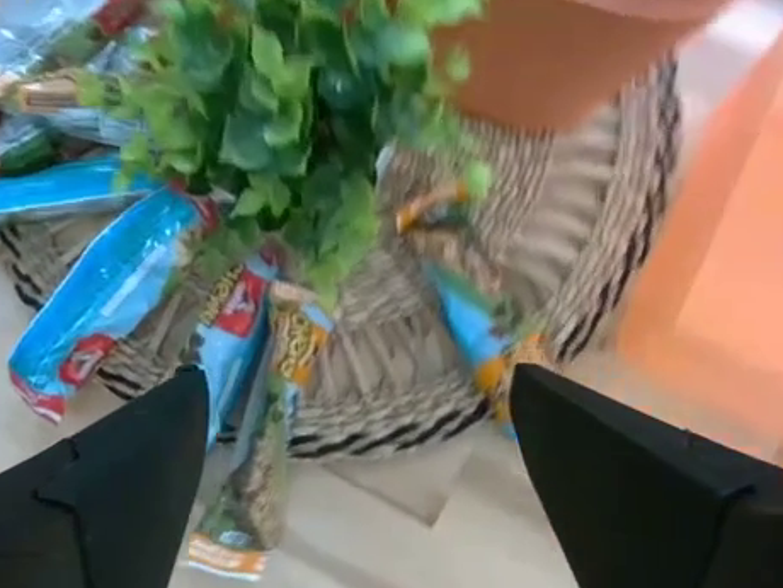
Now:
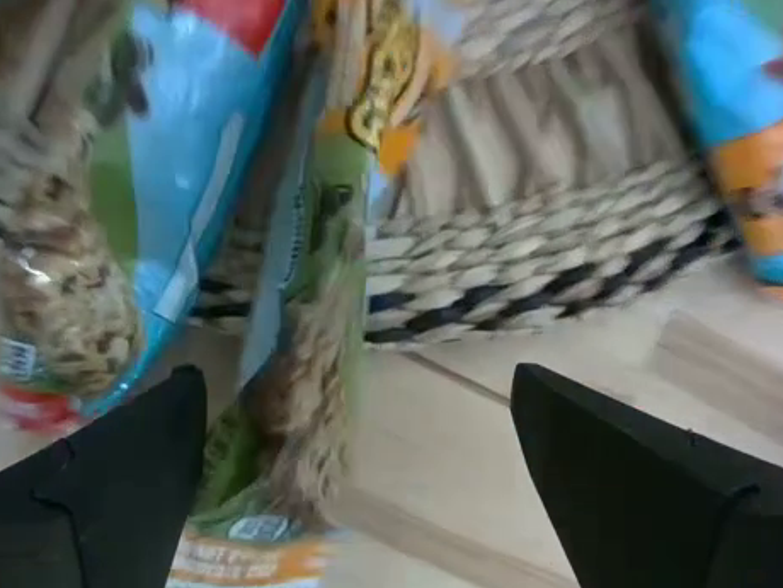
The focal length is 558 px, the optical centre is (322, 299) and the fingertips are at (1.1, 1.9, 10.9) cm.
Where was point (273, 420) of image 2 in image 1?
[241, 485]
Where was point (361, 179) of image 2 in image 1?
[282, 391]
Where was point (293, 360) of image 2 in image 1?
[253, 461]
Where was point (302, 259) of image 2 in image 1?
[259, 420]
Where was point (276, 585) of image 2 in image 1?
[239, 574]
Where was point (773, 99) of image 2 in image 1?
[494, 345]
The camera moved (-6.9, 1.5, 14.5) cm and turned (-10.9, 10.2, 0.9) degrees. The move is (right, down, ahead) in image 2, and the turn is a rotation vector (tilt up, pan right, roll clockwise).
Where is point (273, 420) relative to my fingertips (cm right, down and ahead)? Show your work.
In image 1: (241, 485)
Lens distortion: small
Corrected for the turn = (241, 485) rotated by (10.9, -10.2, -0.9) degrees = (144, 380)
Disparity in x = 144 - 273 = -129 px
Pixels from centre = 144 - 322 = -178 px
Depth = (focal length × move right - pixels from centre × move ahead) / disparity = (558 × (-6.9) - (-178) × 14.5) / (-129) = (-3850.2 - (-2581)) / (-129) = -1269.2 / (-129) = 9.8 cm
Right of the camera = (x - centre x) × depth / focal length = (273 - 322) × 9.8 / 558 = -0.9 cm
Down from the camera = (y - centre y) × depth / focal length = (420 - 299) × 9.8 / 558 = 2.1 cm
From the fingertips = (right, down, depth) - fingertips = (-0.9, 2.1, 9.8) - (1.1, 1.9, 10.9) = (-2.0, 0.2, -1.1) cm
Between the fingers? yes
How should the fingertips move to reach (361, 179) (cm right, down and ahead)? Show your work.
In image 1: (282, 391)
Lens distortion: small
Corrected for the turn = (282, 391) rotated by (10.9, -10.2, -0.9) degrees = (181, 286)
Disparity in x = 181 - 361 = -180 px
Pixels from centre = 181 - 322 = -141 px
Depth = (focal length × move right - pixels from centre × move ahead) / disparity = (558 × (-6.9) - (-141) × 14.5) / (-180) = (-3850.2 - (-2044.5)) / (-180) = -1805.7 / (-180) = 10.0 cm
Right of the camera = (x - centre x) × depth / focal length = (361 - 322) × 10.0 / 558 = 0.7 cm
Down from the camera = (y - centre y) × depth / focal length = (179 - 299) × 10.0 / 558 = -2.2 cm
From the fingertips = (right, down, depth) - fingertips = (0.7, -2.2, 10.0) - (1.1, 1.9, 10.9) = (-0.4, -4.1, -0.9) cm
Between the fingers? no
